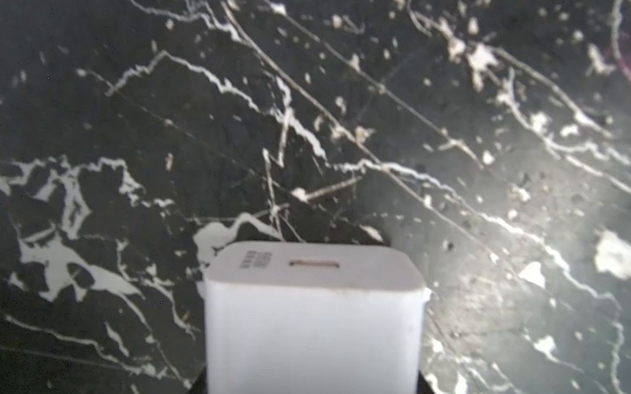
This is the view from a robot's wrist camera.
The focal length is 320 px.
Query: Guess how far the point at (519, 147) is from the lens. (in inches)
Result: About 3.4 in.
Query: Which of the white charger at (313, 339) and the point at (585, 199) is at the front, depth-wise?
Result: The white charger at (313, 339) is nearer the lens.
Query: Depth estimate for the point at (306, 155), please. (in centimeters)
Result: Depth: 9.0 cm.
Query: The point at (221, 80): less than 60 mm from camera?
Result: no
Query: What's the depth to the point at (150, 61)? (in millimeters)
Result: Close to 88 mm.
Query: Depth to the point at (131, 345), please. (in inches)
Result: The depth is 4.0 in.
